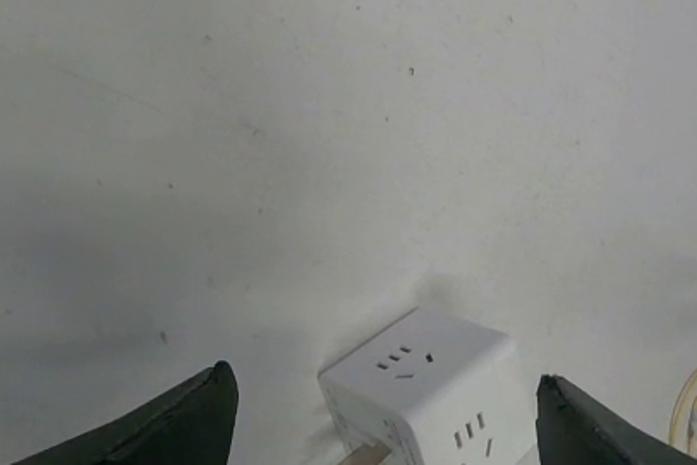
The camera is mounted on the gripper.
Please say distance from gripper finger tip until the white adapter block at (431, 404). roughly 3.7 inches
